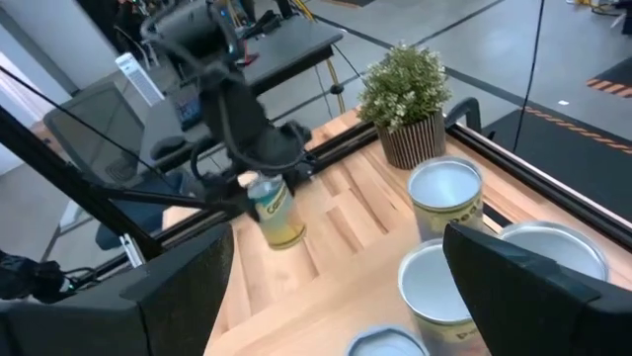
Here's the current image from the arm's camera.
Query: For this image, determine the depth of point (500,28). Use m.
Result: Close to 2.71m.
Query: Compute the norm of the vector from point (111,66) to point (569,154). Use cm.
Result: Straight line: 598cm.
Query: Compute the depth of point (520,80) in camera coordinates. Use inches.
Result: Its depth is about 83in.
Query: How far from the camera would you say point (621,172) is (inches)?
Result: I'd estimate 55in.
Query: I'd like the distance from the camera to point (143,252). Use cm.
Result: Depth: 74cm.
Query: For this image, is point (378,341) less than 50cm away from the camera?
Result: yes
